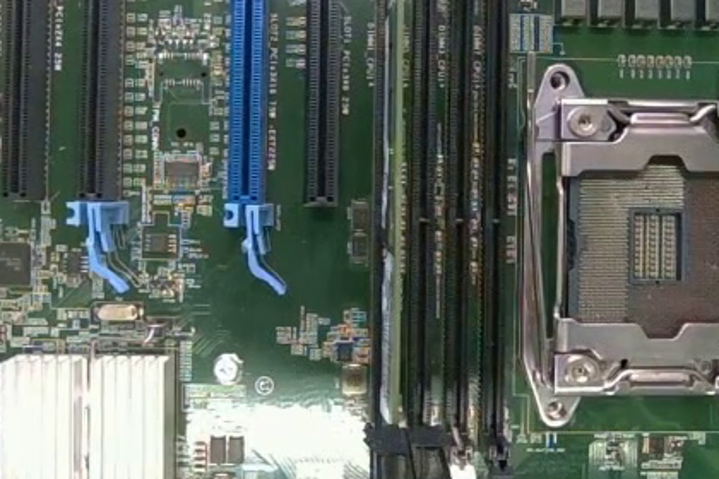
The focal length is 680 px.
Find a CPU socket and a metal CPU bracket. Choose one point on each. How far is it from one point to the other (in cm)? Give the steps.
CPU socket: at (658, 284), depth ≈ 19.3 cm
Metal CPU bracket: at (608, 137), depth ≈ 19.2 cm
Difference in the image plane ≈ 4.5 cm
Depth difference = 19.3 - 19.2 = 0.1 cm
Distance = √(difference in the image plane² + depth difference²) = √(4.5² + 0.1²) = 4.5 cm
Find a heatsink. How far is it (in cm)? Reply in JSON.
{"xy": [88, 438], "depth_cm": 18.0}
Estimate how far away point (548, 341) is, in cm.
19.2
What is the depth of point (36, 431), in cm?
17.9
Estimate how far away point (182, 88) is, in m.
0.19
